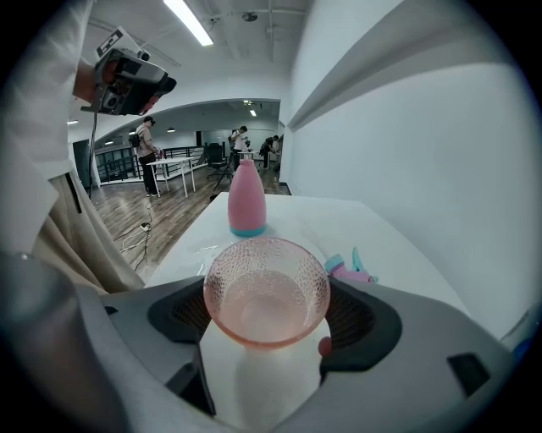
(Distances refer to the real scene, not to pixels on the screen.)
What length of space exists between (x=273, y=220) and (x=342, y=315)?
28.6 cm

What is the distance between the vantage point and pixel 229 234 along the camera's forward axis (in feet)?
0.91

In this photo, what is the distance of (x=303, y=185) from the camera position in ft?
5.71

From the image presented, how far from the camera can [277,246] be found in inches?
3.56

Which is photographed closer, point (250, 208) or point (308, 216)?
point (250, 208)

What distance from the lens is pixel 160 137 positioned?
4069mm

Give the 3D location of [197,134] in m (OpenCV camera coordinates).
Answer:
(-3.016, -3.421, 4.532)

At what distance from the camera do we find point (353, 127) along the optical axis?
1.942 feet

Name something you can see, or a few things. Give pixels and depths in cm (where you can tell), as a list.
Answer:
- pink container (247,200): 23.9 cm
- pink glass cup (266,320)

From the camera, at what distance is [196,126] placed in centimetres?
432.9

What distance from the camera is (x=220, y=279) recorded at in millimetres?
72

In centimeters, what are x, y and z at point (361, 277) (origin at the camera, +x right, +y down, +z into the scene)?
(14.8, 10.1, 16.8)

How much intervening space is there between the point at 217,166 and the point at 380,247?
13.751 feet

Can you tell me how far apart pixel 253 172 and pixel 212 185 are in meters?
3.37

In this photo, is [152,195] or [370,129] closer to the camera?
[370,129]

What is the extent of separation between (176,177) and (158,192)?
202.6 cm

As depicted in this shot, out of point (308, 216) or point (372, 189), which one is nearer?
point (308, 216)

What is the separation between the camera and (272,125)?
466.6 centimetres
